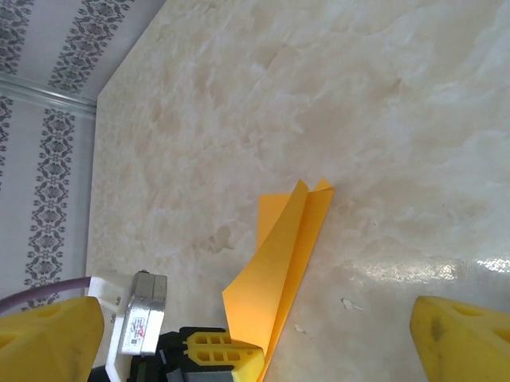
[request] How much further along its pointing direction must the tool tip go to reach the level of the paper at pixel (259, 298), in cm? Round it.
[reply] 11
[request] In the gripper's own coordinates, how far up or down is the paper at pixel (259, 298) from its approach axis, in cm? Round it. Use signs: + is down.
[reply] 11
